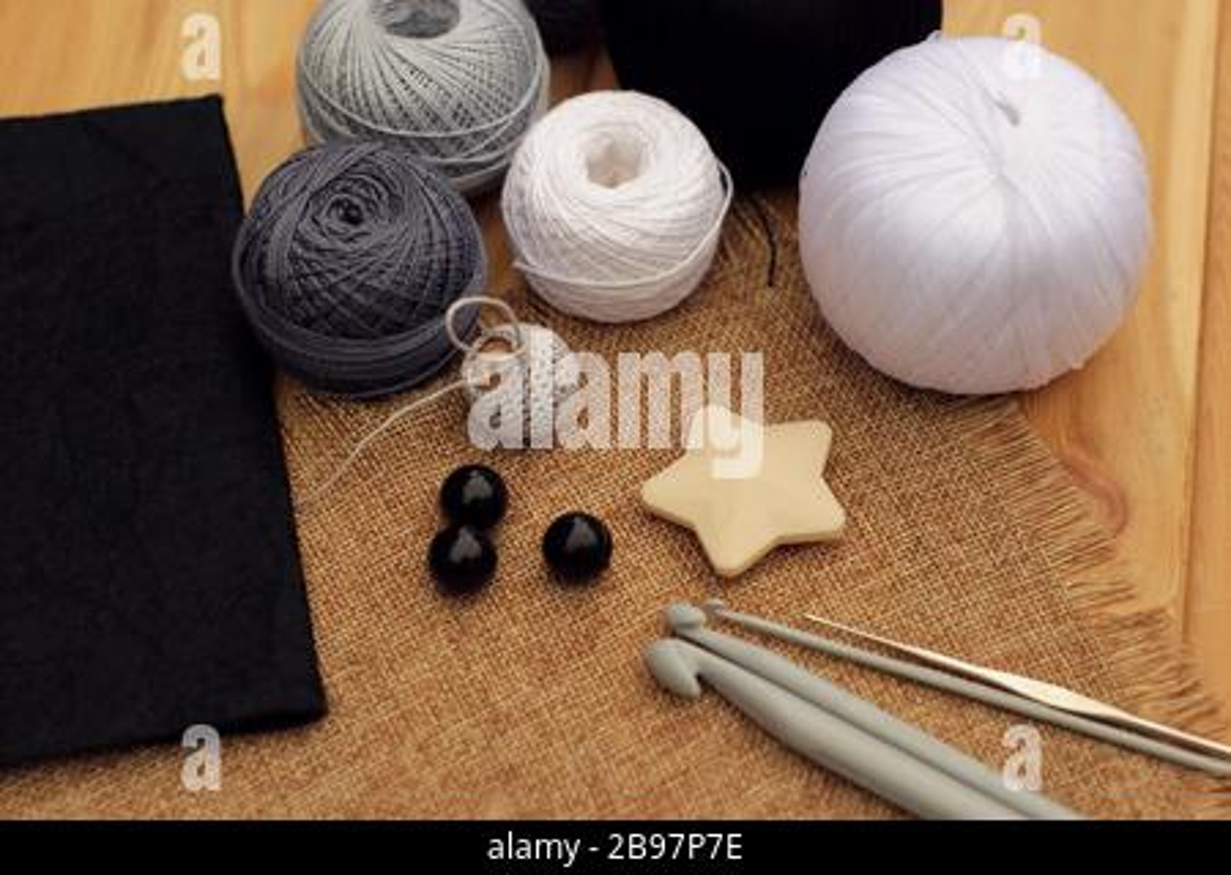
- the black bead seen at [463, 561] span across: 1.7 cm
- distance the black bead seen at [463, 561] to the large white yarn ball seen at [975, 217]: 14.4 cm
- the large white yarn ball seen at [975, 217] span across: 8.3 cm
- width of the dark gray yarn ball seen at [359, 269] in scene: 6.1 cm
